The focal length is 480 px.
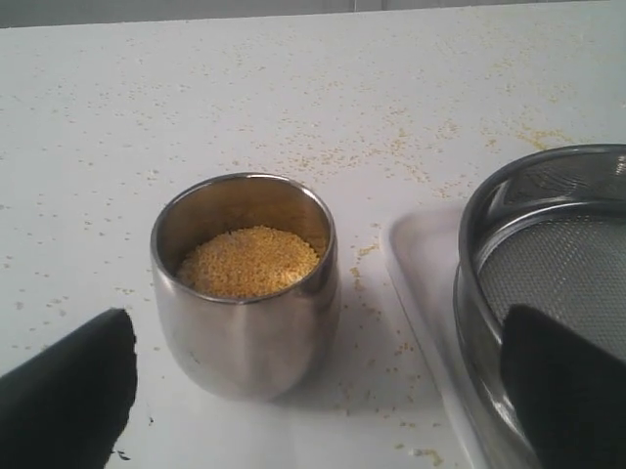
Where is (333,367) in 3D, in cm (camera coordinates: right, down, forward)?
(1.0, 7.0, 21.8)

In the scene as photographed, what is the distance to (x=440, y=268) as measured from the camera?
26.1 cm

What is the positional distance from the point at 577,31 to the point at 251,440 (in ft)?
1.705

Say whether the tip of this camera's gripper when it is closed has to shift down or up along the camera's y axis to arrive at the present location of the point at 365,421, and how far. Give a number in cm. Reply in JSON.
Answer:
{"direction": "down", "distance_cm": 5.5}

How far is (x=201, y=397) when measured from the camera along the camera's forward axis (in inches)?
8.15

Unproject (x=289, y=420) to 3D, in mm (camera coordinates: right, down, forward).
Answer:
(-9, 86, 200)

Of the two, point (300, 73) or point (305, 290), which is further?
point (300, 73)

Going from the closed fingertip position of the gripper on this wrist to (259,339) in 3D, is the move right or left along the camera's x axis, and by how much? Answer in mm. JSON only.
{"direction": "left", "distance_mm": 19}

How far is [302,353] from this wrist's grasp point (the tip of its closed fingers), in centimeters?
6.3

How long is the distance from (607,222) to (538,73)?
0.208 m

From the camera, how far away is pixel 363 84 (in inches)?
16.47

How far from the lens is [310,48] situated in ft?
1.538

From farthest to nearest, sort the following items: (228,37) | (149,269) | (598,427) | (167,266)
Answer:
1. (228,37)
2. (149,269)
3. (167,266)
4. (598,427)

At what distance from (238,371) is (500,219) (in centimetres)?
16.9

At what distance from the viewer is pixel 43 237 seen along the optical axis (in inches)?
10.83

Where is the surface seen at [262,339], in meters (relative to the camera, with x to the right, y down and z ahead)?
(-0.017, 0.043, 0.164)

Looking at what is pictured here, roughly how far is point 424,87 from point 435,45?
0.089 meters

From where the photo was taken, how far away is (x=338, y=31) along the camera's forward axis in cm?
50.0

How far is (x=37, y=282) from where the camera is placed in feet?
0.823

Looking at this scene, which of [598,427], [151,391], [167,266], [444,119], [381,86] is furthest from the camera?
[381,86]

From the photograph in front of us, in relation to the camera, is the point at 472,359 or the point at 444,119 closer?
the point at 472,359

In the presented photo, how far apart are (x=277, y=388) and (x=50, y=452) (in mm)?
109

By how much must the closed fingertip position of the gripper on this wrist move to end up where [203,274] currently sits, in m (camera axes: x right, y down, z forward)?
(-0.045, -0.007, 0.074)

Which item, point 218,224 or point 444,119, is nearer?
point 218,224

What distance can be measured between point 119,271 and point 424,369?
163mm

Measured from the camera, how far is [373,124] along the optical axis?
0.372 metres

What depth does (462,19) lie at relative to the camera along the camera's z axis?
1.742ft
